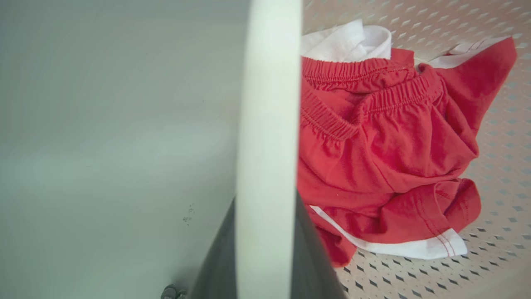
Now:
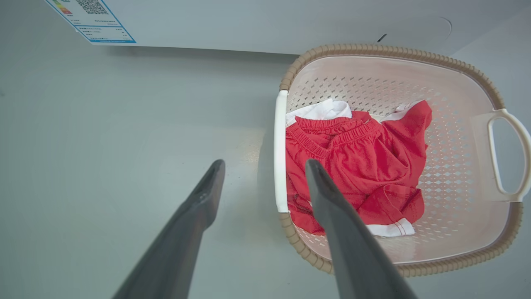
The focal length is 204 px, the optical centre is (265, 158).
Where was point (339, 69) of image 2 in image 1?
out of view
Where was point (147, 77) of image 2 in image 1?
out of view
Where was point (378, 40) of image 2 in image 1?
out of view
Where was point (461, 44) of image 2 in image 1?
out of view
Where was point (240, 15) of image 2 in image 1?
out of view
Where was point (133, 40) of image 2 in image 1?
out of view
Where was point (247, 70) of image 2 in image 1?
out of view
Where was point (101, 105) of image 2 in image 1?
out of view
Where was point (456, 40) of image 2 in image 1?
out of view
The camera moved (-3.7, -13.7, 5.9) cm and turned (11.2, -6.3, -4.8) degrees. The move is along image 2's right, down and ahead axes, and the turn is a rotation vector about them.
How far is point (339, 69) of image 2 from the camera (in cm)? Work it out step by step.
Same point in image 1: out of view, so can't triangulate
Estimated depth: about 23.4 cm
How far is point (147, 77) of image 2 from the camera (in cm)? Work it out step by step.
Same point in image 1: out of view, so can't triangulate
Estimated depth: about 32.3 cm
